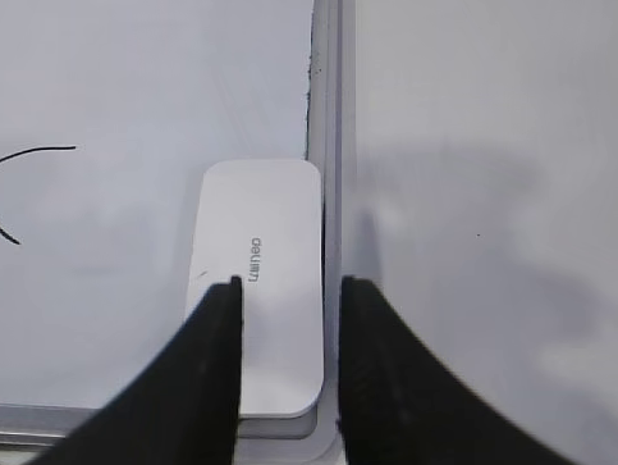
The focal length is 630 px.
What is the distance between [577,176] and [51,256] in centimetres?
29.6

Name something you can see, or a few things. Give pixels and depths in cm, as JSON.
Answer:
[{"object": "eraser", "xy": [261, 278], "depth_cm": 28.6}]

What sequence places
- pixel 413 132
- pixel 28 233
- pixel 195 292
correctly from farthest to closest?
pixel 413 132, pixel 28 233, pixel 195 292

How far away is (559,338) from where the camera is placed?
1.052 ft

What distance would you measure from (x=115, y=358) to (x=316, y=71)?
0.707 ft

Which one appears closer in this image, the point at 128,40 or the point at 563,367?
the point at 563,367

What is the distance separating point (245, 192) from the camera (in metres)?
0.316

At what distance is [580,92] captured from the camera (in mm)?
401

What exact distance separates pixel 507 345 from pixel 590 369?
0.039 m

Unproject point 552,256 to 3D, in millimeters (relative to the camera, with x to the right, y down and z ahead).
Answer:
(130, 13, 343)

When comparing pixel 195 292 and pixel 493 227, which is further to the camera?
pixel 493 227

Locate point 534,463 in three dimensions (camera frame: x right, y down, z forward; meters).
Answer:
(0.024, 0.024, 0.070)

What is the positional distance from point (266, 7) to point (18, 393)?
0.286 metres

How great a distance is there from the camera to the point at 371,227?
351mm

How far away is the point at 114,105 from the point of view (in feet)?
1.253

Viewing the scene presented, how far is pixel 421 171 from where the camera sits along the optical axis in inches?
14.56

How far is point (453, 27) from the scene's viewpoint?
0.430 metres

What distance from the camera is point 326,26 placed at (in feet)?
1.396
